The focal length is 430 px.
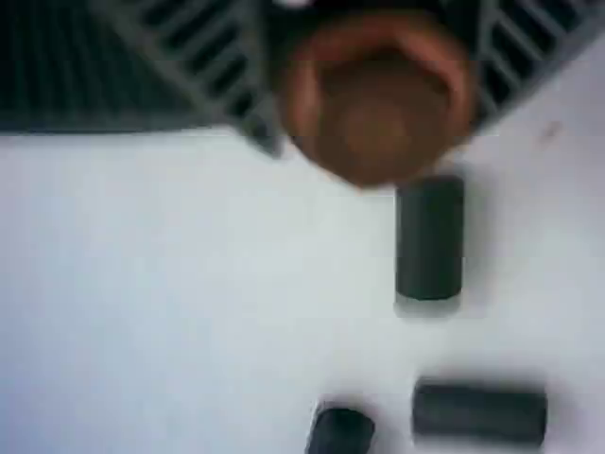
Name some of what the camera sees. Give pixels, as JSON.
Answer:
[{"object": "copper bolt", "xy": [378, 108]}]

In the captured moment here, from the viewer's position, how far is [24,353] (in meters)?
0.20
